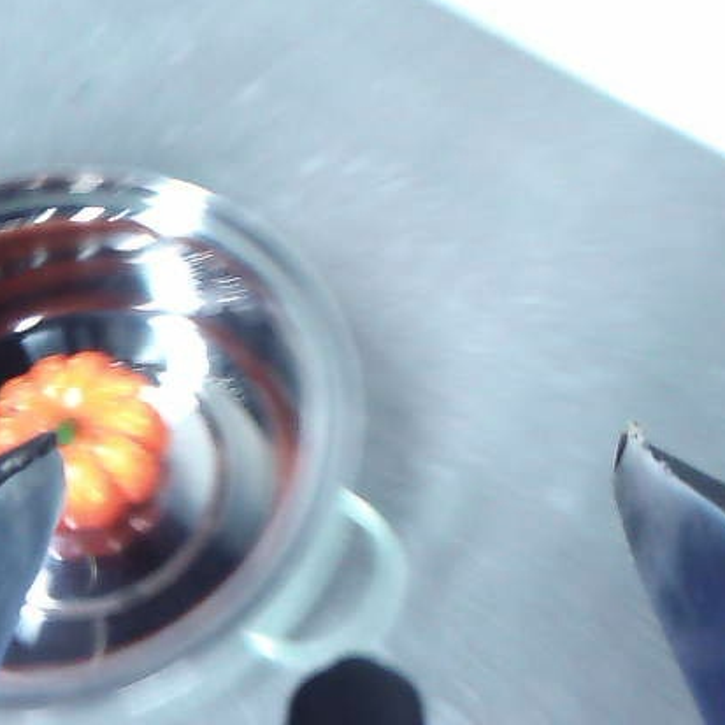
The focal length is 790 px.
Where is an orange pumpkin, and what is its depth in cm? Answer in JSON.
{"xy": [85, 399], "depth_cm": 34.5}
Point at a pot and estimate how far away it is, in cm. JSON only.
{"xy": [146, 272], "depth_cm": 39.8}
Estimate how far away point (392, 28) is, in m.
0.649
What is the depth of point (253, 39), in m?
0.623
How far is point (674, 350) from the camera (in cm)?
53.0
